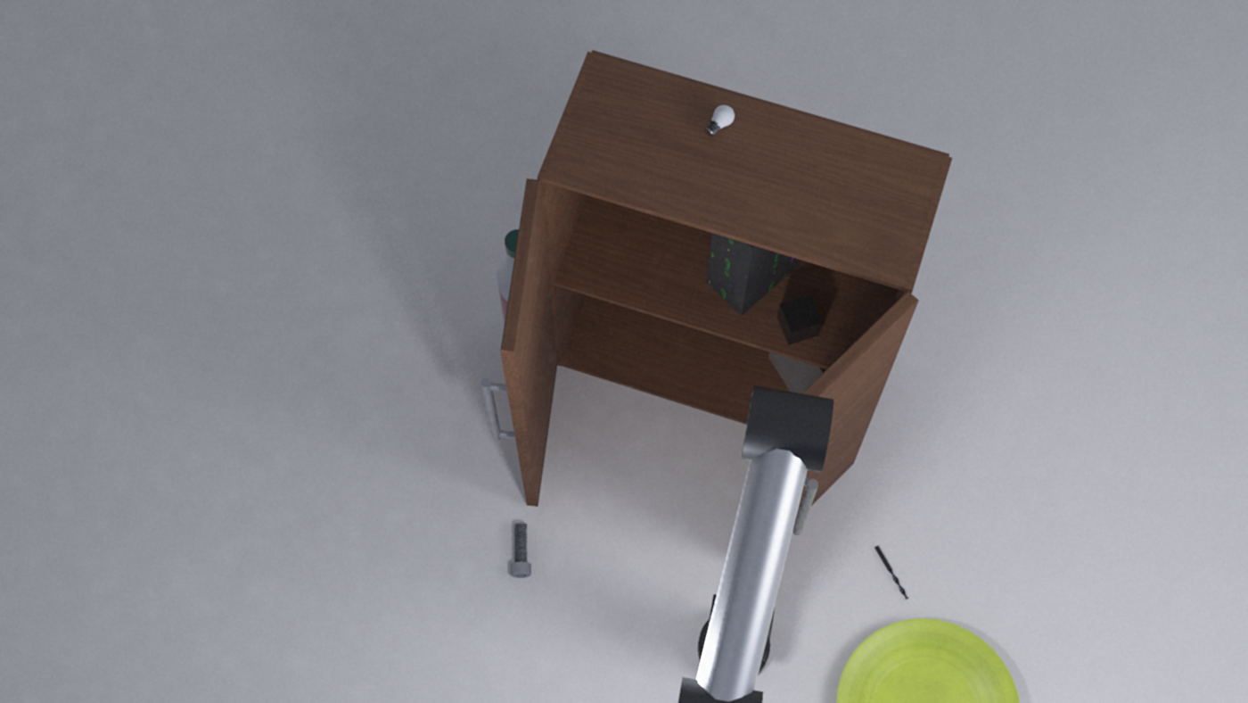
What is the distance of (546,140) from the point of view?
88.79 inches

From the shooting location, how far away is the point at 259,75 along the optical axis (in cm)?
229.3

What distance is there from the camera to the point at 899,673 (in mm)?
1980

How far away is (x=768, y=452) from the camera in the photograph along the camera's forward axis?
1426 mm

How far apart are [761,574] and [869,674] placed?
0.62 metres

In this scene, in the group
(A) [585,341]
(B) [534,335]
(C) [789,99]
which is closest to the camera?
(B) [534,335]

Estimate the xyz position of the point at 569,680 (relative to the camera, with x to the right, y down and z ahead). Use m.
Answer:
(-0.064, 0.385, 1.980)

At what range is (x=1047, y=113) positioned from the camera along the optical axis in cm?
227.3

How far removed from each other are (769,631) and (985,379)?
48.4 centimetres

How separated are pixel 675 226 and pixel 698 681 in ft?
2.16

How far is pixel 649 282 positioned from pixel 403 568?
468mm

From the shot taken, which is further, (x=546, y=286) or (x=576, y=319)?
(x=576, y=319)

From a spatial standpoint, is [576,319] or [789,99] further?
[789,99]

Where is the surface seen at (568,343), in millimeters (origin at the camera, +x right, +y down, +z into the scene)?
(-70, -11, 2134)

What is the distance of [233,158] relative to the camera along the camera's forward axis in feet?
7.36

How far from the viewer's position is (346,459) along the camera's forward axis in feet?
6.84

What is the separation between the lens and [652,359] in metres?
2.13

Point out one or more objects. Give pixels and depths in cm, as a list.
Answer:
- cube (799,319): 184.3 cm
